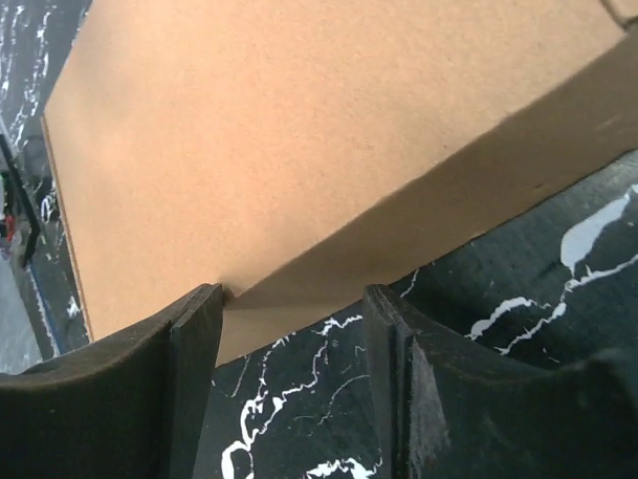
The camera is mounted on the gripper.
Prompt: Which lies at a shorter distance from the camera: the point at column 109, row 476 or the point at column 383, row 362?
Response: The point at column 109, row 476 is closer to the camera.

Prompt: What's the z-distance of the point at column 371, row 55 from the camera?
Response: I'd estimate 10.9 cm.

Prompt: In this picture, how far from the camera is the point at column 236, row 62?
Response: The camera is 14.2 cm from the point at column 236, row 62.

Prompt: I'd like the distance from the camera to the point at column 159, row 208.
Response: Somewhere near 17.5 cm.

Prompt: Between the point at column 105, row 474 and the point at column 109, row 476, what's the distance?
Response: About 0.2 cm, straight-line.

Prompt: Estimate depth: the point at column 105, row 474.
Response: I'd say 6.4 cm.

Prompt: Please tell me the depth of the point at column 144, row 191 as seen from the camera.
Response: 18.3 cm from the camera.

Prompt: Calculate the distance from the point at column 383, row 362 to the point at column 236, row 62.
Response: I get 10.9 cm.

